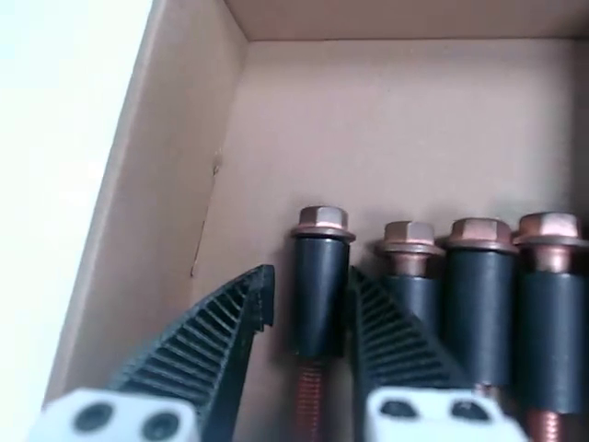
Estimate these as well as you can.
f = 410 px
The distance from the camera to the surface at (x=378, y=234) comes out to 0.139 metres.
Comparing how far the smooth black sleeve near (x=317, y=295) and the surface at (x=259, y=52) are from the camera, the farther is the surface at (x=259, y=52).
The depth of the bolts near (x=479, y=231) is 0.118 metres.
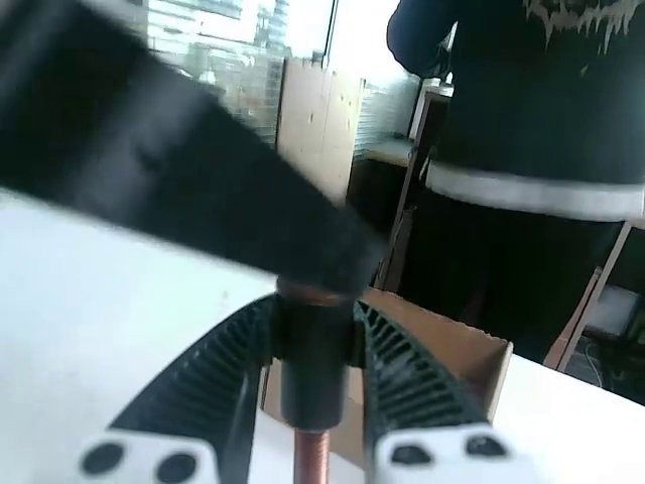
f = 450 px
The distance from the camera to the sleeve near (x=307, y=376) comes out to 0.129 metres.
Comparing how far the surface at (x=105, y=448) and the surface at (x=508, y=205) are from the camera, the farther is the surface at (x=508, y=205).
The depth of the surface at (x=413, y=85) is 1.826 metres.
